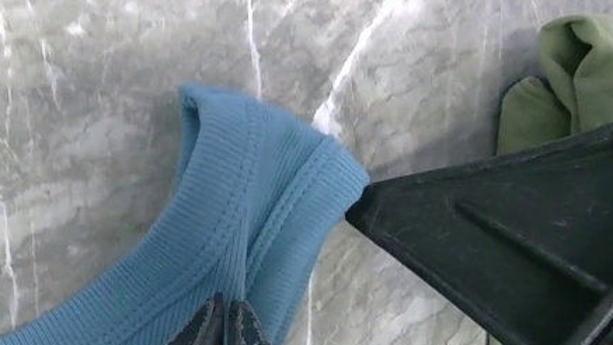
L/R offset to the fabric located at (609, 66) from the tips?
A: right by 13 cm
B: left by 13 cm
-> A
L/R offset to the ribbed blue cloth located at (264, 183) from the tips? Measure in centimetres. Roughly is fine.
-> right by 1 cm
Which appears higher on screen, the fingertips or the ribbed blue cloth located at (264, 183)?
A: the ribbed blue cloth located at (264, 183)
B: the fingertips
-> A
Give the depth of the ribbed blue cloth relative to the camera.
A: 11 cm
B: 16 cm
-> B
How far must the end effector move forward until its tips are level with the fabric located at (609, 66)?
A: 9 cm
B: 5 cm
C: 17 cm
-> A
